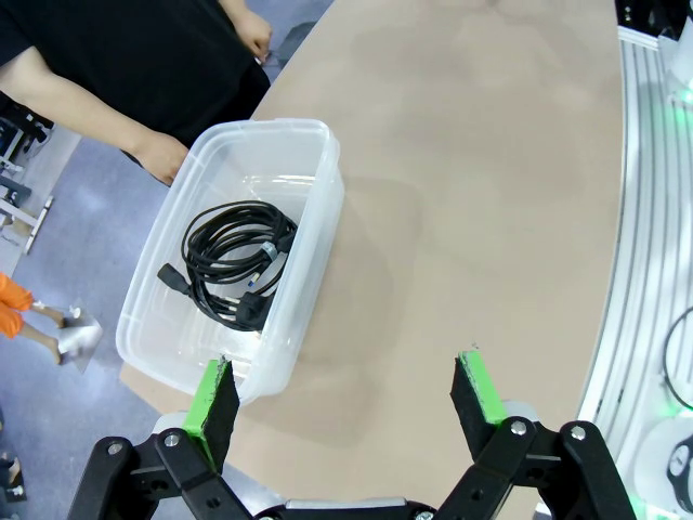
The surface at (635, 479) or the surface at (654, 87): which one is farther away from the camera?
The surface at (654, 87) is farther.
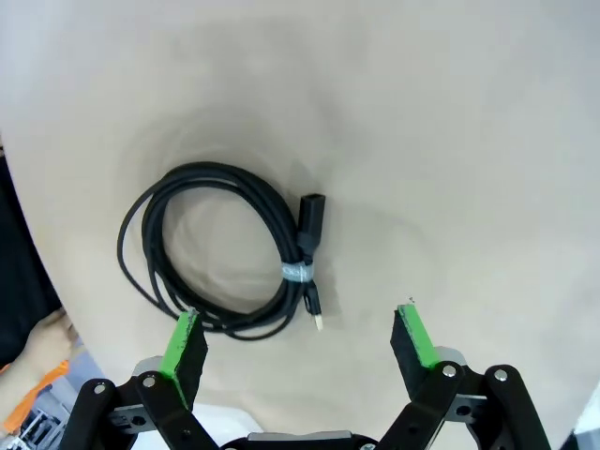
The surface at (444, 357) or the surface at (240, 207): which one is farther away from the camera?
The surface at (240, 207) is farther.
